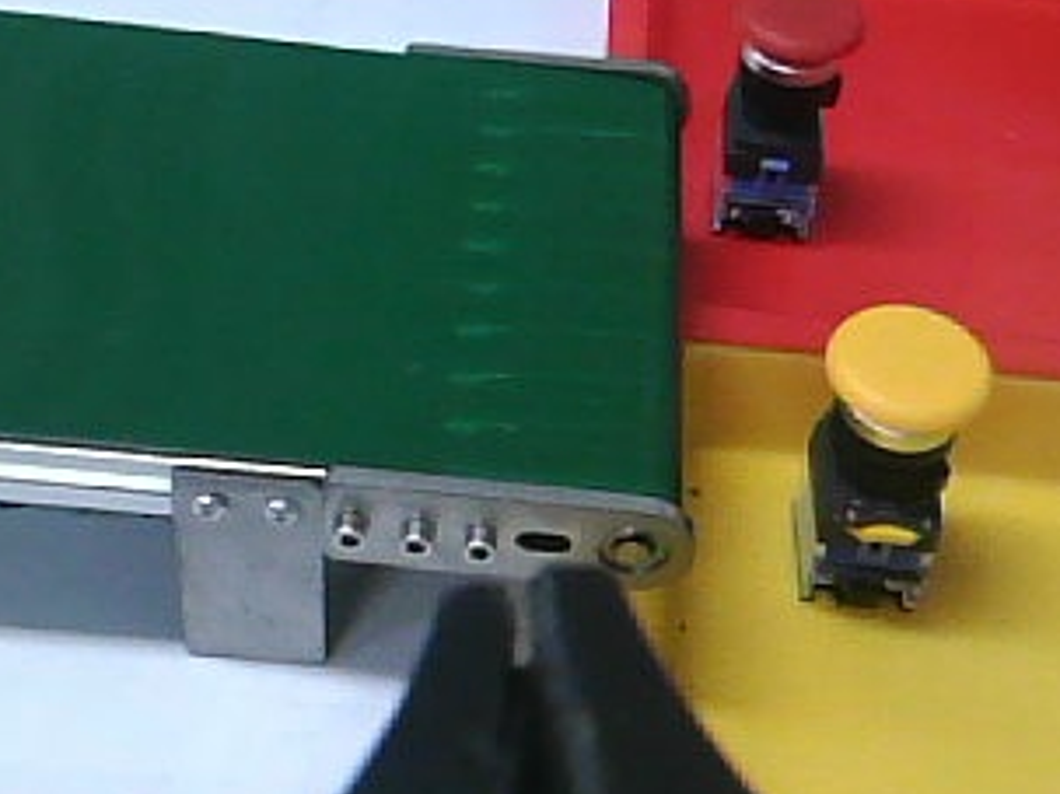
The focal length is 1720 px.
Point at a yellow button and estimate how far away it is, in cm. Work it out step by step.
Position in the image: (911, 372)
Edge pixels: (852, 315), (961, 424)
Size in the image = sqrt((961 - 852)**2 + (424 - 315)**2) = 154 px
Actual size ~ 3.6 cm
Depth = focal length * actual size / size in the image = 1720 * 3.6 / 154 = 40.2 cm
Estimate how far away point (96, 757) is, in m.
0.39
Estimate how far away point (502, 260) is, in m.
0.42
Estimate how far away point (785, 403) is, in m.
0.46
